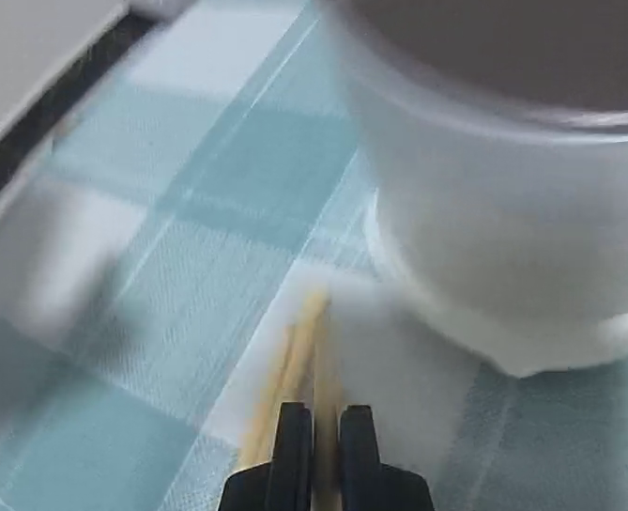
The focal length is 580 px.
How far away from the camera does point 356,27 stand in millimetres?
100

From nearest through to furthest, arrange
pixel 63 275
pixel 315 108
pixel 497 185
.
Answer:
pixel 497 185 < pixel 63 275 < pixel 315 108

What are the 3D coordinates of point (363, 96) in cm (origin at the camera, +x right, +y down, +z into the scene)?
(1.0, -3.1, 11.0)

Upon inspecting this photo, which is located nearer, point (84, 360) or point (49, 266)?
point (84, 360)

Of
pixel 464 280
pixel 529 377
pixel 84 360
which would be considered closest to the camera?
pixel 464 280

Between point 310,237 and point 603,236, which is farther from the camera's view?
point 310,237

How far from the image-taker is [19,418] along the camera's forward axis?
195 millimetres

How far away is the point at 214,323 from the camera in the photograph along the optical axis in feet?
0.663

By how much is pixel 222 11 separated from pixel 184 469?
258 millimetres

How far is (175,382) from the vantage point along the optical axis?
0.192 m

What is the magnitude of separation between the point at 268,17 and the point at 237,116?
82 mm

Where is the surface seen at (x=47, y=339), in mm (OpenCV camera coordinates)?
(-107, 33, 213)

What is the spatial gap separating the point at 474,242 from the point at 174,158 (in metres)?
0.169

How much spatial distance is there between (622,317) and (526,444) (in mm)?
47

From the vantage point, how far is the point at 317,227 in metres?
0.216

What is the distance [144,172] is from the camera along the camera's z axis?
0.832 feet

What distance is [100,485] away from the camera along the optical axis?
175mm

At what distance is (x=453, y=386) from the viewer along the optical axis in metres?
0.170

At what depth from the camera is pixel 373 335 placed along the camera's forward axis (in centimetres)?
18.6

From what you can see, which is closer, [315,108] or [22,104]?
[315,108]

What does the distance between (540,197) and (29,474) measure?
0.189m

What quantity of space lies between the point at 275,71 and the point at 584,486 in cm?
22.6

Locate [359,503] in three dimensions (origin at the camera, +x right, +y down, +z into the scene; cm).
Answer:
(0.7, 4.0, 8.7)
